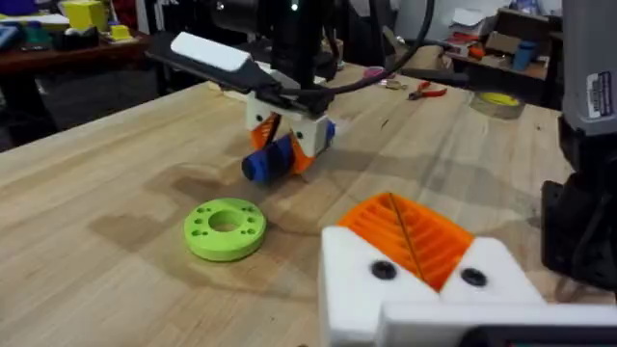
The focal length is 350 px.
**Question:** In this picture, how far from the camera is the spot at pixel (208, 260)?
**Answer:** 0.365 metres

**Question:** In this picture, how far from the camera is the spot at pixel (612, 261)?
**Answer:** 0.394 metres

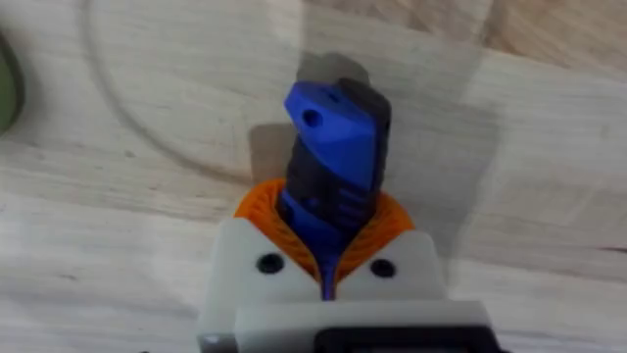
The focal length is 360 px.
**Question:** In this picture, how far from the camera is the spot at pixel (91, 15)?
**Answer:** 0.143 metres

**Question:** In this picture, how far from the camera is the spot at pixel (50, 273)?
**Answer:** 0.242 metres

